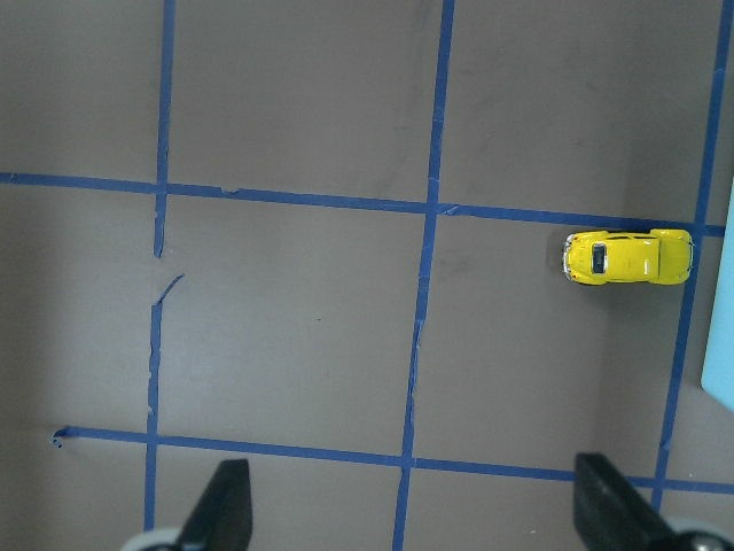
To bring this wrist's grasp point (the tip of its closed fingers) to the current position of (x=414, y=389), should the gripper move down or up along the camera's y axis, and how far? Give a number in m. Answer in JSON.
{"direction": "down", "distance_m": 0.050}

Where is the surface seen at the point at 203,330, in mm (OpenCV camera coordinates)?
(-156, 51, 503)

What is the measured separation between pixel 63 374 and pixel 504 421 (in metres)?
0.424

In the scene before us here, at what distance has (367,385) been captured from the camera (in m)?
0.503

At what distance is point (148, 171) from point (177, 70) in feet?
0.307

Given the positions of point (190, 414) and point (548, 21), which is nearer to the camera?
point (548, 21)

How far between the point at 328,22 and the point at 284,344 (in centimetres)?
29.1

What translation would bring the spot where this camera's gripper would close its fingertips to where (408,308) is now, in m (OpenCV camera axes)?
(0.025, -0.028, 0.333)

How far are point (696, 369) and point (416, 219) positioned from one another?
29.3cm

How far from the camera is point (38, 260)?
0.501 meters

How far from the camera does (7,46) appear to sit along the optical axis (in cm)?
47.8

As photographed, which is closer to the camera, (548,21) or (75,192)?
(548,21)

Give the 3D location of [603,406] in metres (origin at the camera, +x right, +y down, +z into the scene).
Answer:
(0.219, 0.123, 0.498)

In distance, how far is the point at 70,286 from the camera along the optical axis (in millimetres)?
503

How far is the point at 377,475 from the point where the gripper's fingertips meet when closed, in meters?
0.379

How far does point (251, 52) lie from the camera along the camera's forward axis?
1.542 feet

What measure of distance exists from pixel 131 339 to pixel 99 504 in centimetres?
17.4

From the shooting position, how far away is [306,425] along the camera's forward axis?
51.0 centimetres

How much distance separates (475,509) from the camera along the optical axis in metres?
0.514

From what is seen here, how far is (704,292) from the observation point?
482mm

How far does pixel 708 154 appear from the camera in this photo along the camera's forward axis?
46.6 cm

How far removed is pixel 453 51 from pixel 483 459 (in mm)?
375

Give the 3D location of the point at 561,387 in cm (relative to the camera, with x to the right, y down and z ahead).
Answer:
(17.9, 10.4, 49.7)

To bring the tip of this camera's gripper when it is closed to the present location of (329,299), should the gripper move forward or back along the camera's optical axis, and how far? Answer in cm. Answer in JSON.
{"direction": "forward", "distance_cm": 33.4}
